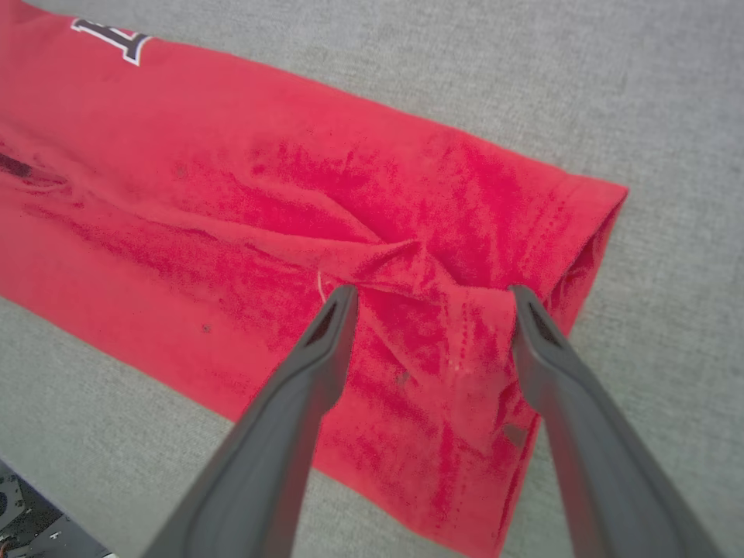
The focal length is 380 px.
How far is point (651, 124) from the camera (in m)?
0.141
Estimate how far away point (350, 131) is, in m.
0.144
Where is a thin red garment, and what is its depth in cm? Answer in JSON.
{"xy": [197, 188], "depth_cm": 16.0}
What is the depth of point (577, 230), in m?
0.120
